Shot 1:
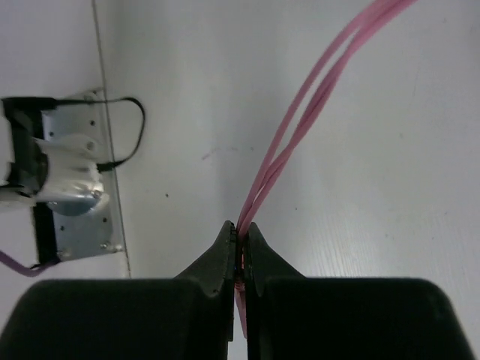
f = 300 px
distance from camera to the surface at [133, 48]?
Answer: 36.3 centimetres
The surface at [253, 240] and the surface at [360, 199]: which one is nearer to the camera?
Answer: the surface at [253, 240]
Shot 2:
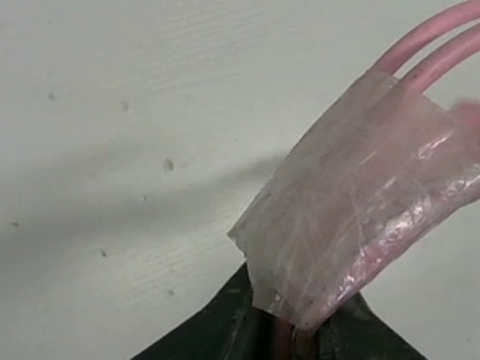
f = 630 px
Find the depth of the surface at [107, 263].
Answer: 40.8 centimetres
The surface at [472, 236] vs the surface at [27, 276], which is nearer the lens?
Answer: the surface at [27, 276]
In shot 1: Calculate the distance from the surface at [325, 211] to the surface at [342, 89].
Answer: 13.0 centimetres
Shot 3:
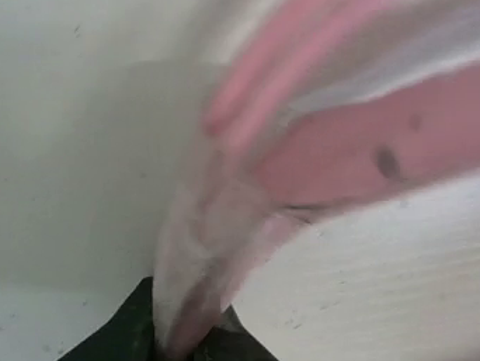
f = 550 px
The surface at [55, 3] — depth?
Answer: 11.9 centimetres
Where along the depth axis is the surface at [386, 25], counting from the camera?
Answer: 12.1 centimetres
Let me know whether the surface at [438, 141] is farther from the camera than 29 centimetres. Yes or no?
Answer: no
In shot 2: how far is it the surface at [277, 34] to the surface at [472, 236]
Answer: 22.1 centimetres
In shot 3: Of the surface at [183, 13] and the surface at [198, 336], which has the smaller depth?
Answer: the surface at [198, 336]
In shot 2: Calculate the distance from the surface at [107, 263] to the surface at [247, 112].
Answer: 13.9 centimetres
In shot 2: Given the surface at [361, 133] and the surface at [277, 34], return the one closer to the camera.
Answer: the surface at [361, 133]
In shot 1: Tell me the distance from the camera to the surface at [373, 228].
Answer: 29.5 centimetres
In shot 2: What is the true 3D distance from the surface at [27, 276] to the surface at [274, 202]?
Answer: 30.5 centimetres
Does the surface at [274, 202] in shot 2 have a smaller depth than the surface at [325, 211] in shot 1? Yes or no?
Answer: yes
